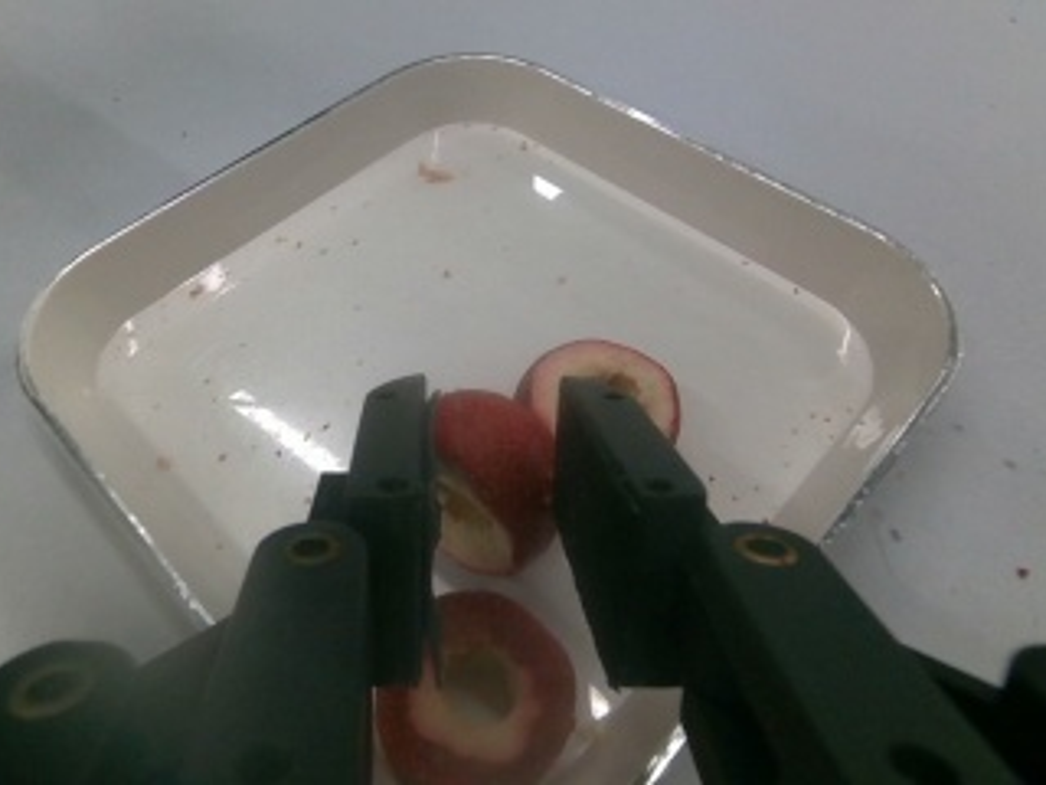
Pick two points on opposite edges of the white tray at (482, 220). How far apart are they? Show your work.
True span ≈ 18.0 cm
Opposite edges: (25, 377), (913, 261)
Span in the image = sqrt((913 - 25)^2 + (377 - 261)^2) = 896 px
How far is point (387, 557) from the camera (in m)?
0.07
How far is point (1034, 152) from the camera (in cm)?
18.8
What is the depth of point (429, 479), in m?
0.08
